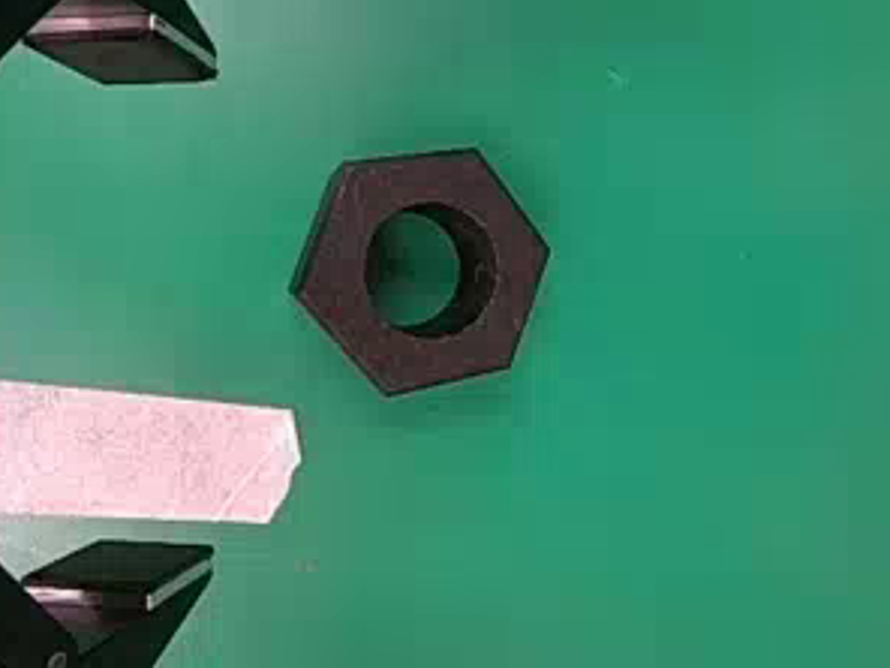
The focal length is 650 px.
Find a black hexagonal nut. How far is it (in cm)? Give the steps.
Position in the image: (446, 185)
Endpoints: (379, 388), (462, 152)
Apparent size = √((462 − 379)² + (388 − 152)²) = 250 px
Physical size ≈ 9.3 cm
Depth = focal length × physical size / apparent size = 650 × 9.3 / 250 = 24.2 cm
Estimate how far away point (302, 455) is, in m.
0.280
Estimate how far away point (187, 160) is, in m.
0.260
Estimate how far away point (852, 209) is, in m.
0.393
